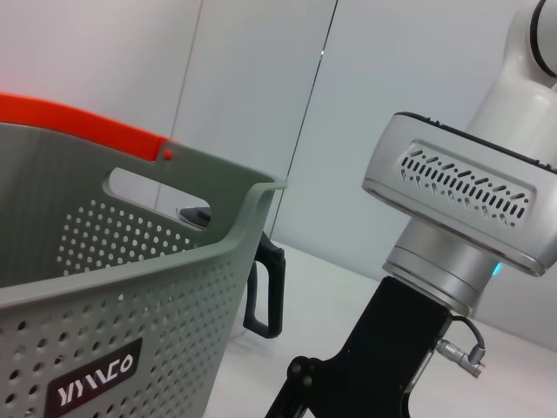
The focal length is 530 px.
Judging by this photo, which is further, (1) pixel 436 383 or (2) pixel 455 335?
(2) pixel 455 335

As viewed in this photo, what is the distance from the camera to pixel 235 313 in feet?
1.24

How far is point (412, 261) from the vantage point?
301 mm

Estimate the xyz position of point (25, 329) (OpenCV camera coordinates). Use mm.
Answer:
(-91, 43, 197)

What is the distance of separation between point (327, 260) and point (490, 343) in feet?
0.99

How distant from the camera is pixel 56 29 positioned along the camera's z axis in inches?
18.36

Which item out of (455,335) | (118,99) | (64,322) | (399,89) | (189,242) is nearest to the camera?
(64,322)

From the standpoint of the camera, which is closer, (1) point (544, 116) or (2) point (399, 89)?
(1) point (544, 116)

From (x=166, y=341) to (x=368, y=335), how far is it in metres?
0.11

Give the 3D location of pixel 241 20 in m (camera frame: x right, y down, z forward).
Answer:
(-0.042, -0.255, 0.708)

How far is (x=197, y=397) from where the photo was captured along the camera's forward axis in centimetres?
36.3

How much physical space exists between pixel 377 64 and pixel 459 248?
0.67 metres

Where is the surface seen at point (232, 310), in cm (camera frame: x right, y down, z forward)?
(-2.8, 6.9, 37.1)

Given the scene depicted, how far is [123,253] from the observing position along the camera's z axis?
1.498 feet

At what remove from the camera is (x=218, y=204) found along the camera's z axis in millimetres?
416

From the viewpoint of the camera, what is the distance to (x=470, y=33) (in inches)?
32.71

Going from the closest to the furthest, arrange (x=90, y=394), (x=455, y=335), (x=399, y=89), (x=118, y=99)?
(x=90, y=394) < (x=118, y=99) < (x=455, y=335) < (x=399, y=89)

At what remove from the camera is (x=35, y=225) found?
47.0cm

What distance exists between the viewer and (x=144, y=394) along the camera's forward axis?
289mm

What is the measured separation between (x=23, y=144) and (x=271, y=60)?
44.7 centimetres

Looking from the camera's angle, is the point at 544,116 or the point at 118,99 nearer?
the point at 544,116

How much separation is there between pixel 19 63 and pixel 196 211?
20.2 cm

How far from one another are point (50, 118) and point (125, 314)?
278 mm
